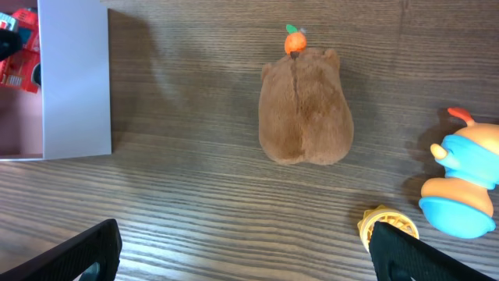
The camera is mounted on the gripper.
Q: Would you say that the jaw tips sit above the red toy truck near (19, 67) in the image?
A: No.
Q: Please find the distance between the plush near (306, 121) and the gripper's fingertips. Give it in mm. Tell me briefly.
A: About 122 millimetres.
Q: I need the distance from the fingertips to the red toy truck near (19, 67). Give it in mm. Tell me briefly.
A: About 381 millimetres.
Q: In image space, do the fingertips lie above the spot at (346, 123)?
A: No.
